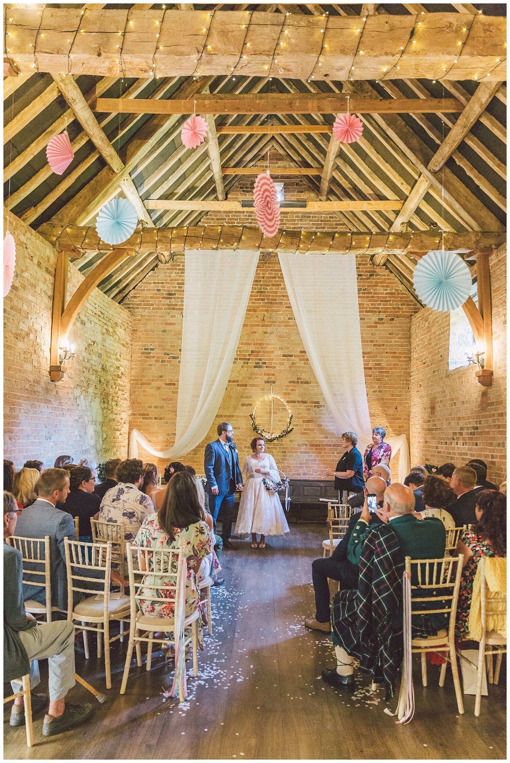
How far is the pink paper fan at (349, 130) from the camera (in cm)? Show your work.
Opposite edges: (347, 112), (347, 143)
Actual size: about 23.6 cm
Apparent size = 143 - 112 = 31 px
Focal length: about 550 px
Depth = focal length * actual size / apparent size = 550 * 23.6 / 31 = 418.7 cm
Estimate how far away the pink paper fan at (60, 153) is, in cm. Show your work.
Opposite edges: (53, 137), (64, 171)
Actual size: about 26.2 cm
Apparent size = sqrt((64 - 53)^2 + (171 - 137)^2) = 36 px
Depth = focal length * actual size / apparent size = 550 * 26.2 / 36 = 400.3 cm
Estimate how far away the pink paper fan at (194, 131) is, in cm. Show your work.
Opposite edges: (194, 114), (194, 148)
Actual size: about 23.6 cm
Apparent size = 148 - 114 = 34 px
Depth = focal length * actual size / apparent size = 550 * 23.6 / 34 = 381.8 cm
